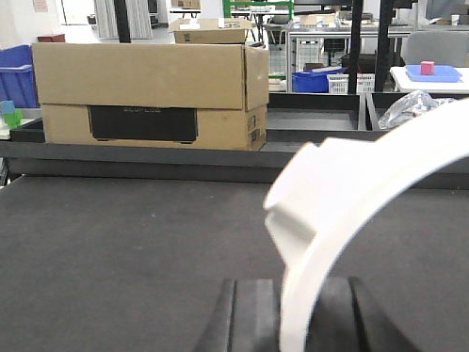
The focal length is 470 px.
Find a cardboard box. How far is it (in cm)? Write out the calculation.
Position in the image: (105, 93)
Edge pixels: (37, 91), (267, 98)
Apparent size = sqrt((267 - 37)^2 + (98 - 91)^2) = 230 px
Physical size: about 49.4 cm
Distance from the camera = focal length * physical size / apparent size = 470 * 49.4 / 230 = 100.9 cm
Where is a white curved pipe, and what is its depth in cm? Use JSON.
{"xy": [335, 183], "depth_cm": 8.7}
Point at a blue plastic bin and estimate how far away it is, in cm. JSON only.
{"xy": [22, 83], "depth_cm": 157.4}
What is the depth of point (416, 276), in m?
0.703
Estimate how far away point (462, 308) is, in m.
0.636
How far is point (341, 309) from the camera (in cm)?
9.6
